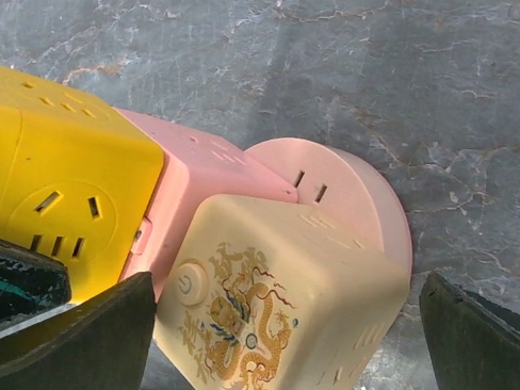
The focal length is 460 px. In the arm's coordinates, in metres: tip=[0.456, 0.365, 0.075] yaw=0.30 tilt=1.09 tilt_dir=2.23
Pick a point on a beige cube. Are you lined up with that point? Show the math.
Beige cube: pixel (279, 312)
Spot straight below the gripper: (286, 280)
Gap right in the image ≈ 0.014 m
Gap up in the image ≈ -0.008 m
Image right, in the arm's axes = (cos(yaw), sin(yaw)) = (cos(0.30), sin(0.30)) = (0.955, 0.296)
Image up, in the arm's axes = (-sin(yaw), cos(yaw)) = (-0.296, 0.955)
Move = gap right × image right + gap up × image up = 0.014 × (0.955, 0.296) + (-0.008) × (-0.296, 0.955) = (0.016, -0.003) m
Goal = tip + move = (0.456, 0.365) + (0.016, -0.003) = (0.472, 0.362) m
Length of the move = √(0.016² + (-0.003)²) = 0.016 m
Lined up (within 0.02 m)? 0.016 < 0.02, so yes
